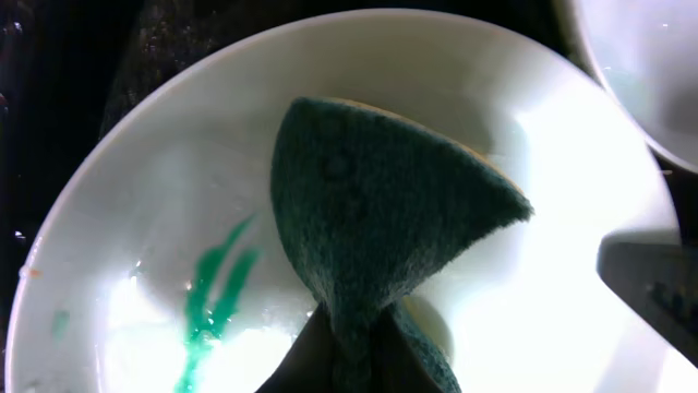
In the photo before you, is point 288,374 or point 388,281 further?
point 388,281

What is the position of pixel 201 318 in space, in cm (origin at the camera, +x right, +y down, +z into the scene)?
(-4.6, 3.7, 10.6)

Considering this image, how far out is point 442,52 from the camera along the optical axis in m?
0.093

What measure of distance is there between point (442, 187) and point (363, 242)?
0.077ft

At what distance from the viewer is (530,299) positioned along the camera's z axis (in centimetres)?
12.4

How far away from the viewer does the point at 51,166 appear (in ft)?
0.299

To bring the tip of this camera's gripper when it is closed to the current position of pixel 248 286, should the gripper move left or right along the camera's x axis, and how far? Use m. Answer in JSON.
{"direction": "left", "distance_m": 0.031}

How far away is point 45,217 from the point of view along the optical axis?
93mm

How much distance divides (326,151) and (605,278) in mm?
107

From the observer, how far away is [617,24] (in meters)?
0.106

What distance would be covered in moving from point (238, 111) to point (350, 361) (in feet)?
0.228

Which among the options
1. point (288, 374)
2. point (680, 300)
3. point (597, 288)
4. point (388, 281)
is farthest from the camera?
point (597, 288)

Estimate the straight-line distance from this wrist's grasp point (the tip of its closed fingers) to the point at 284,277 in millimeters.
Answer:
26

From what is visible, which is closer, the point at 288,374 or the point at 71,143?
the point at 288,374

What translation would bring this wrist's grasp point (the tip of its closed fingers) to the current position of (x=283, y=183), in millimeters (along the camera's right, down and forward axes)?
(-18, -37, 0)

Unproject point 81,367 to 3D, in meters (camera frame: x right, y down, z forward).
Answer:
(-0.079, 0.050, 0.102)

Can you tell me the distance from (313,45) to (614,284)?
0.123 meters

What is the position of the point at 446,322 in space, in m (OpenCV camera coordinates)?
(0.032, 0.043, 0.121)

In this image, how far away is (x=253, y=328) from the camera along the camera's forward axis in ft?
0.360

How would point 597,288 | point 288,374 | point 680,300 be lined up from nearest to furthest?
point 288,374 < point 680,300 < point 597,288

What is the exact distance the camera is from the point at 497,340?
0.410 feet

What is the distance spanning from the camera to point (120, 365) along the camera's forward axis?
0.105 m

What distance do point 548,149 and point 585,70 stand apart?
0.026 meters

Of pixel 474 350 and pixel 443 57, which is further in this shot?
pixel 474 350

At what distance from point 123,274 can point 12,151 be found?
0.041m

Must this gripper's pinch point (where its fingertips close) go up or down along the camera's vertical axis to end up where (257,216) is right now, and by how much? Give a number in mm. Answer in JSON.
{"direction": "up", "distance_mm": 28}

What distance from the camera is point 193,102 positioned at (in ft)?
0.304
